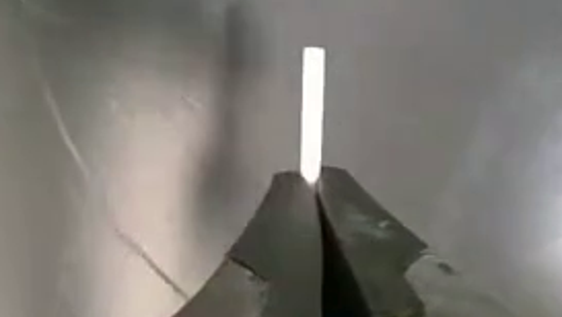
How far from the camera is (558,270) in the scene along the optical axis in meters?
0.188

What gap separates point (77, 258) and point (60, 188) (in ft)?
0.059

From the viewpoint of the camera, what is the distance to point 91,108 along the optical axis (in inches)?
4.79

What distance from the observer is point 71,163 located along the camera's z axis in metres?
0.127

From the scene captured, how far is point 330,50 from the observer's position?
0.131m

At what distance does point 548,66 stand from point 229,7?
7.4 centimetres

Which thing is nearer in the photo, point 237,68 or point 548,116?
point 237,68

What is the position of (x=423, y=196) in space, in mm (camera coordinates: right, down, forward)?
(32, 8, 159)

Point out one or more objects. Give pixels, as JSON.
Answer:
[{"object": "thin white lollipop stick", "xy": [313, 108]}]

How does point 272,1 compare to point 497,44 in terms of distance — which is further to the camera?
point 497,44

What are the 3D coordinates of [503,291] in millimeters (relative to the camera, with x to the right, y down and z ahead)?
(58, 35, 186)

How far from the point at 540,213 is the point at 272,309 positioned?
12.7cm

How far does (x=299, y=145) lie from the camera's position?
140 millimetres

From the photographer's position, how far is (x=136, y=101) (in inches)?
4.88

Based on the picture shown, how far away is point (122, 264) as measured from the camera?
5.64 inches

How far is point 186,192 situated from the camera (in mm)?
138

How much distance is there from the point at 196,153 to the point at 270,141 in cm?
1.5

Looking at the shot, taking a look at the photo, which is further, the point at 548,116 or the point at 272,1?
the point at 548,116
